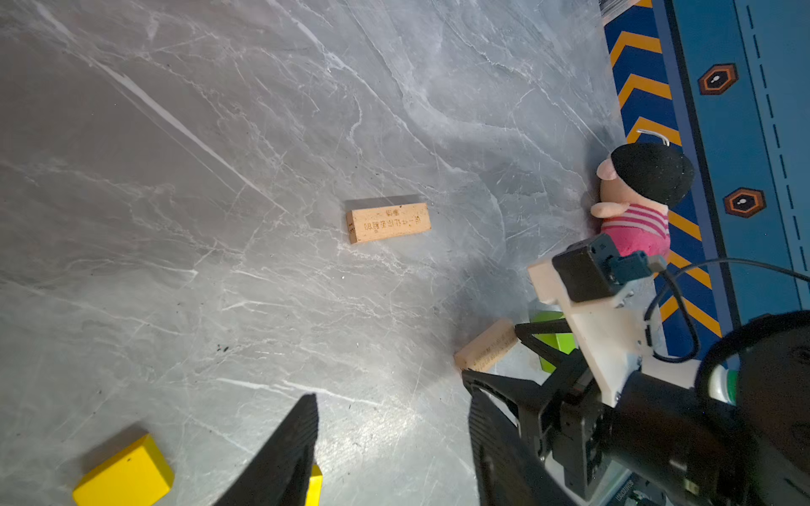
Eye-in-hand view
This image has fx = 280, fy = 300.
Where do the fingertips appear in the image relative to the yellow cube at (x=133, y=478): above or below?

above

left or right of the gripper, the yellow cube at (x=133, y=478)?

left

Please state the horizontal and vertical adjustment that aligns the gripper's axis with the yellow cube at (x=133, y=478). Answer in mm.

left: 137 mm; down: 82 mm

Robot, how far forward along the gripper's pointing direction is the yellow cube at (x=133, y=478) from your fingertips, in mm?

23 mm

